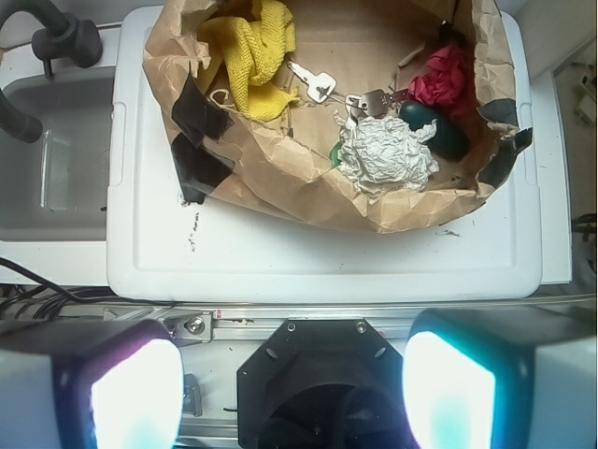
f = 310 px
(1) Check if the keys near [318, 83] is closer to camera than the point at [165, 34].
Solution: No
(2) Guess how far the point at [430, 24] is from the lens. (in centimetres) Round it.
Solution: 28cm
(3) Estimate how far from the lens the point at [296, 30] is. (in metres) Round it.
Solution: 0.30m
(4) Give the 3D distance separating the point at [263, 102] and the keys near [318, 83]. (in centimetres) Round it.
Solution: 6cm
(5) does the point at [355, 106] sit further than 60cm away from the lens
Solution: No
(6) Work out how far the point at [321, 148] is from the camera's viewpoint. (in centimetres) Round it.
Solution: 29cm
